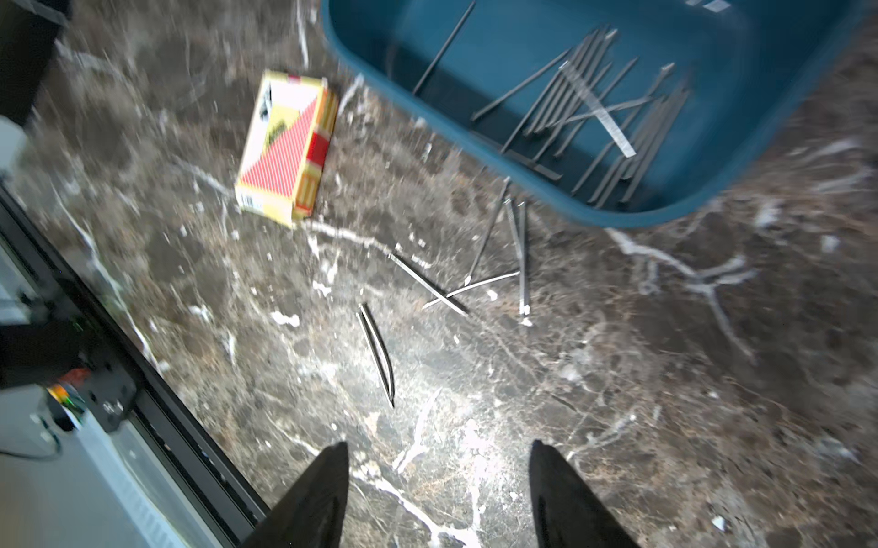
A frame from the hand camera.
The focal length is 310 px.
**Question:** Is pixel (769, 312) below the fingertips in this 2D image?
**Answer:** no

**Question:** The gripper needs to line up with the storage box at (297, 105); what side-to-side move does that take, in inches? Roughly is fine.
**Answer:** left 4 inches

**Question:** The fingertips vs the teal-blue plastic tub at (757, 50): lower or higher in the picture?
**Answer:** lower

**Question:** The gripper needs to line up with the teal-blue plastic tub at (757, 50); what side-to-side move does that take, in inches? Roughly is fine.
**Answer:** right 7 inches

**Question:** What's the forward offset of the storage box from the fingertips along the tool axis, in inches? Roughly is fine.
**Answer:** 9 inches

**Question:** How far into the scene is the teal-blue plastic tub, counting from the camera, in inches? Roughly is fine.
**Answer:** 7 inches

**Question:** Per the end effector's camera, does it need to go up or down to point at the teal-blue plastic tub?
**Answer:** up

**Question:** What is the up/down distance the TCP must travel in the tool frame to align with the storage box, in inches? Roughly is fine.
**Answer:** up 4 inches

